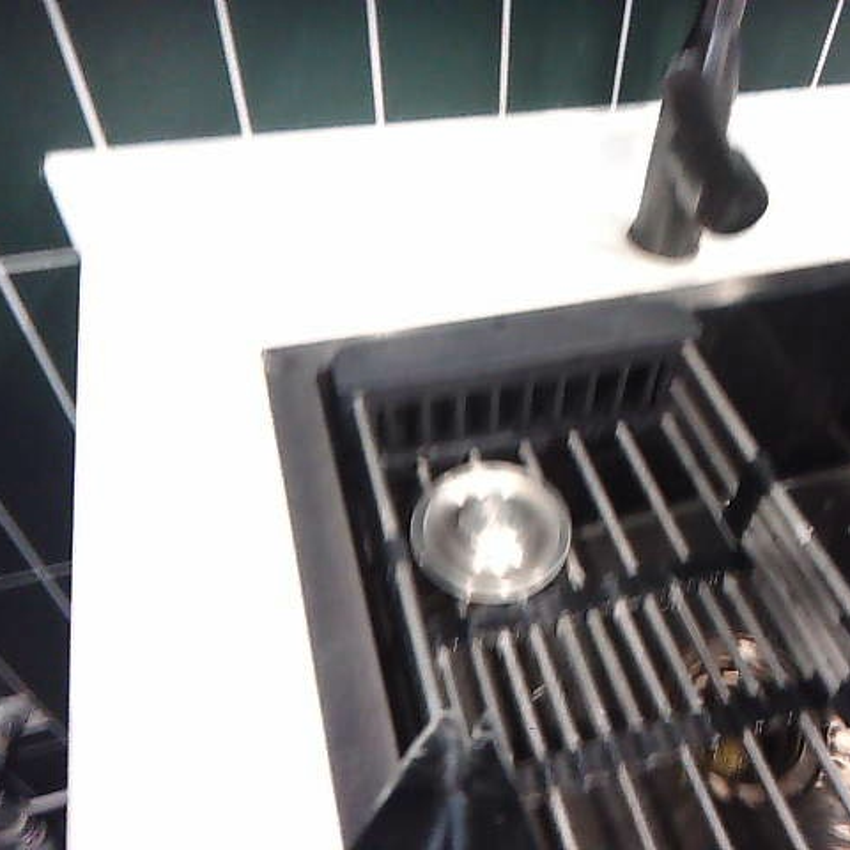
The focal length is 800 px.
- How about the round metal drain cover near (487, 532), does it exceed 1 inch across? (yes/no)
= yes
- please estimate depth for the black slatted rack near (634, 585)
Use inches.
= 17.0
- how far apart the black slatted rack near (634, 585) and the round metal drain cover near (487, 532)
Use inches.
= 3.3
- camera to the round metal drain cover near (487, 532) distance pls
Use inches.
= 16.9
